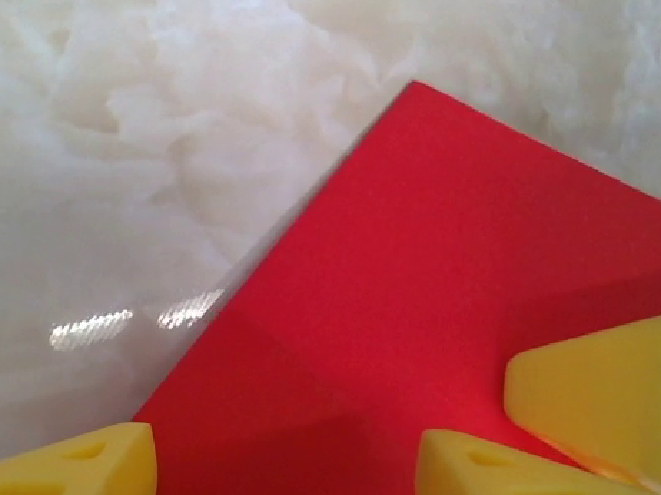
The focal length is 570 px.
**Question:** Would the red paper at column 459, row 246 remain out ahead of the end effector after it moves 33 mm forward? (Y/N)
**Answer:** Y

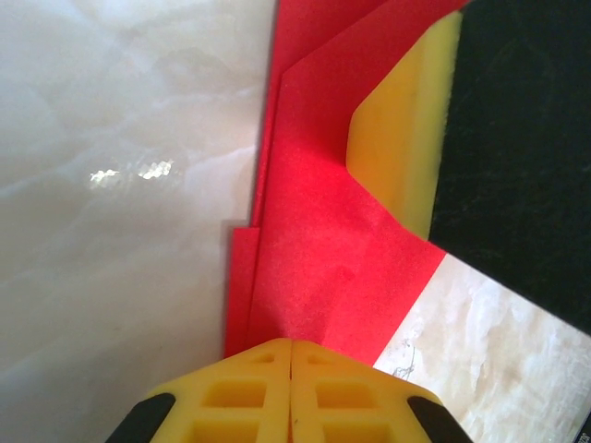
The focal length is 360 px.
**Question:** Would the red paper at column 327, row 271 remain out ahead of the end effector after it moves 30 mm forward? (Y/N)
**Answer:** N

